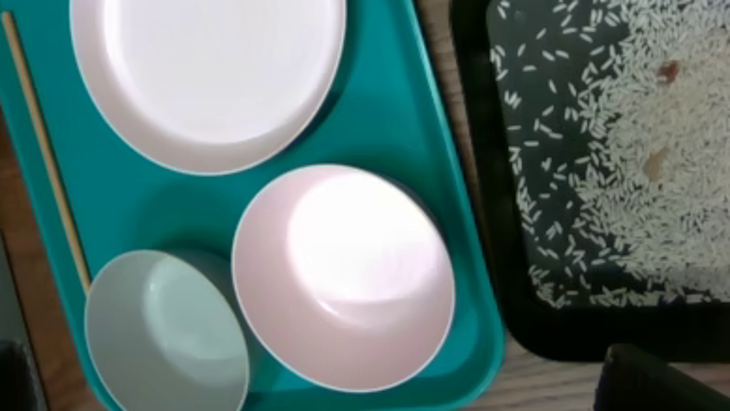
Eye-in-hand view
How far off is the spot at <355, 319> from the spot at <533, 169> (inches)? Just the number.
5.1

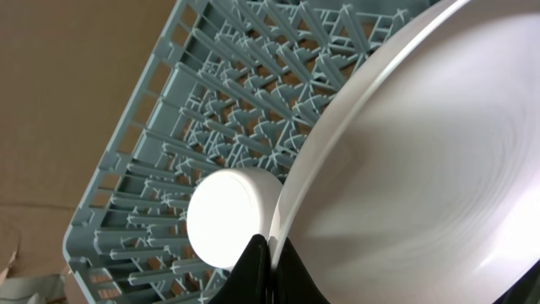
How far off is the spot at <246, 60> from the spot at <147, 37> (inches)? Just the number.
7.5

